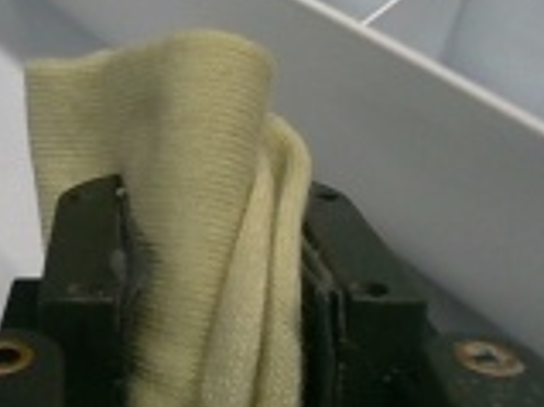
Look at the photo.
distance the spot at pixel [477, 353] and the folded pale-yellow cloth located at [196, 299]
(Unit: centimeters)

2.9

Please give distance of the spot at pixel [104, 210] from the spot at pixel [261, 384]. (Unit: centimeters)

2.9

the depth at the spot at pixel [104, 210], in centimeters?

9.2

